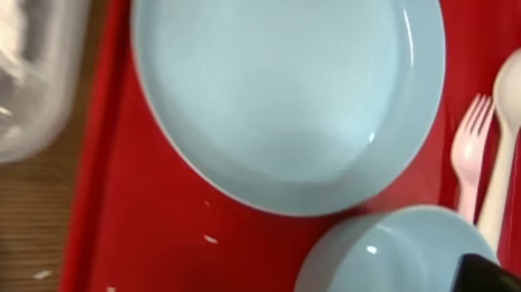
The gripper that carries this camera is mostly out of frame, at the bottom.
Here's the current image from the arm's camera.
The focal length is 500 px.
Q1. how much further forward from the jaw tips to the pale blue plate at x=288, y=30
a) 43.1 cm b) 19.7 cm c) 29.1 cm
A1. b) 19.7 cm

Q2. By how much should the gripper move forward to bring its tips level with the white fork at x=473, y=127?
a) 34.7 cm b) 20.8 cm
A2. b) 20.8 cm

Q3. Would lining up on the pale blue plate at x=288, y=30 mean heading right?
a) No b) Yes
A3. b) Yes

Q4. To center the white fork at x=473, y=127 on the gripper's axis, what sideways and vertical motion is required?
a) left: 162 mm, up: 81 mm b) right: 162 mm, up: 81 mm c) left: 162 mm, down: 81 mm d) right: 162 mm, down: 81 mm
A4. d) right: 162 mm, down: 81 mm

